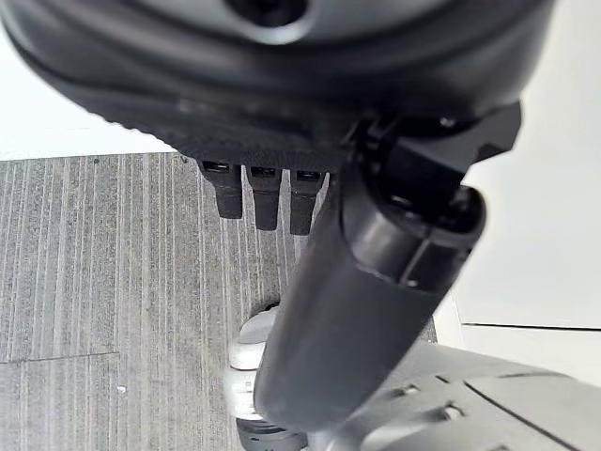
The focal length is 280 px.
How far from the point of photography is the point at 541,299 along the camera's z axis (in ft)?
1.137

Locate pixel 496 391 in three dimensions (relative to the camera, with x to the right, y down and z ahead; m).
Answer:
(0.051, 0.043, 0.079)

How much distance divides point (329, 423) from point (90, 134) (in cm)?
74.8

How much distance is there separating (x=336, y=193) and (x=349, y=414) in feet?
0.214

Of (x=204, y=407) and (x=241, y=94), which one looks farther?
(x=204, y=407)

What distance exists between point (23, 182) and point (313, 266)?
0.833 m

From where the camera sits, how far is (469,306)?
1.643 ft

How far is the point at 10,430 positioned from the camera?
1.689ft

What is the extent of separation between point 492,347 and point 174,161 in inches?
27.36

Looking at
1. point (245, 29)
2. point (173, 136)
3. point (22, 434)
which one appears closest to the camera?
point (245, 29)

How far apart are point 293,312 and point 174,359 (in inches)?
23.41

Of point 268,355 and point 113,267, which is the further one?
point 113,267

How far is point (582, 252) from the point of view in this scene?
28.7cm

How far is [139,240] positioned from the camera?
0.592 meters

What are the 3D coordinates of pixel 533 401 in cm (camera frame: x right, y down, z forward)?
(5.7, 4.2, 7.3)

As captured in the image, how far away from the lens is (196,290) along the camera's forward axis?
576 millimetres

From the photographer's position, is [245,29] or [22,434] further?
[22,434]

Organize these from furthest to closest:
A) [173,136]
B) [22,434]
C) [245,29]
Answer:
[22,434], [173,136], [245,29]

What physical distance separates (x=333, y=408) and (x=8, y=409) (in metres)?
0.777

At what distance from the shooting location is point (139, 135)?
1.986 feet

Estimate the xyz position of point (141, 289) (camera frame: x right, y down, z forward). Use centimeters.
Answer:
(-34.1, 10.5, 57.4)

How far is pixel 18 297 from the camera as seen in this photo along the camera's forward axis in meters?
0.566

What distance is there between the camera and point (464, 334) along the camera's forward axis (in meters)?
0.525
